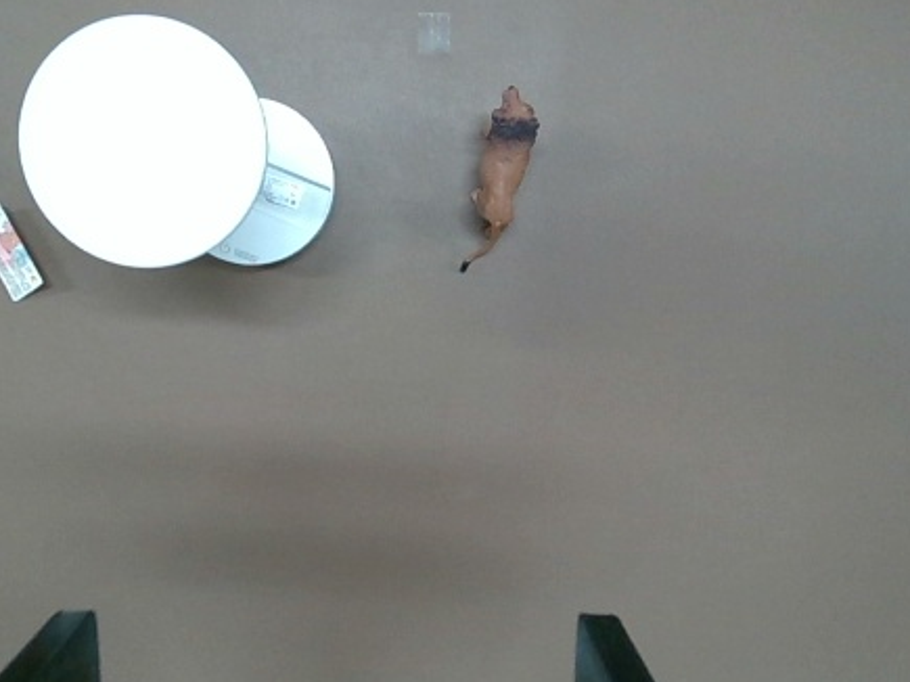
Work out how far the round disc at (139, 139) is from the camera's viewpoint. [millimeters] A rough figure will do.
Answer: 382 mm.
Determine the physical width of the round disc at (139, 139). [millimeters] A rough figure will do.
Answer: 115 mm.
